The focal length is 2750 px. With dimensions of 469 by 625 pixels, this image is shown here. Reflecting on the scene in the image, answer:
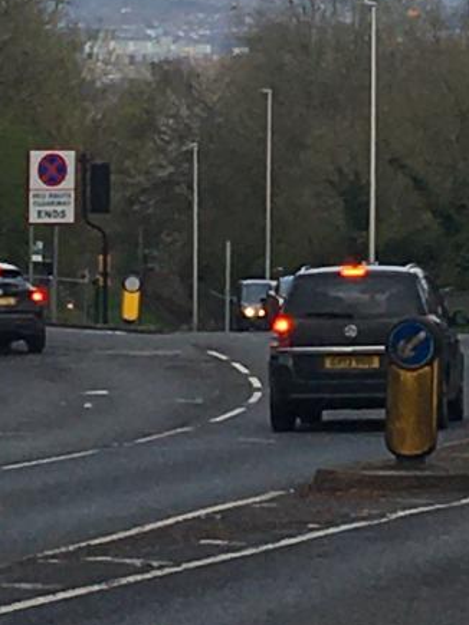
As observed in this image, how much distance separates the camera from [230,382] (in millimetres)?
38650

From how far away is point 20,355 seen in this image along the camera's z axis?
46.6m

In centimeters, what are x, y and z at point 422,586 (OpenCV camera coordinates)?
(100, 145, 1467)

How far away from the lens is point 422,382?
20.5 meters

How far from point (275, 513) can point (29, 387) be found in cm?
1984

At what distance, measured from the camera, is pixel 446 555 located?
16.1 meters

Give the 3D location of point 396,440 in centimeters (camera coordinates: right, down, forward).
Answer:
(121, 96, 2063)

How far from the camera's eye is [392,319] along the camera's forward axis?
27.9 metres

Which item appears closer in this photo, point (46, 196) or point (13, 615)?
point (13, 615)

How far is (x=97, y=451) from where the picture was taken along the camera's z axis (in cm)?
2601

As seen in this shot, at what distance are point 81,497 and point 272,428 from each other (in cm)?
833

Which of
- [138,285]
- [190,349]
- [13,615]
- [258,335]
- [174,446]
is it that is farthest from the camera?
[138,285]

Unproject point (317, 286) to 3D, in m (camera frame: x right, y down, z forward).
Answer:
(0.85, -0.27, 28.25)

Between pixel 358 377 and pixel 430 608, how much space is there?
46.6 feet

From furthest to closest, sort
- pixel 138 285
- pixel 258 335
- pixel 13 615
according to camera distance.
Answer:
pixel 138 285 → pixel 258 335 → pixel 13 615

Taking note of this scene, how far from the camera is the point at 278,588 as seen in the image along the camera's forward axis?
14.7m

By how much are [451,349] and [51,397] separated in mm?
8632

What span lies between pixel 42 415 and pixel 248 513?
13.9m

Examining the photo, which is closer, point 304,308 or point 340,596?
point 340,596

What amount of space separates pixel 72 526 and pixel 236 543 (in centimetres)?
186

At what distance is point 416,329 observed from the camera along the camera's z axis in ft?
68.4

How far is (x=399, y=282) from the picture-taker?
92.7 feet
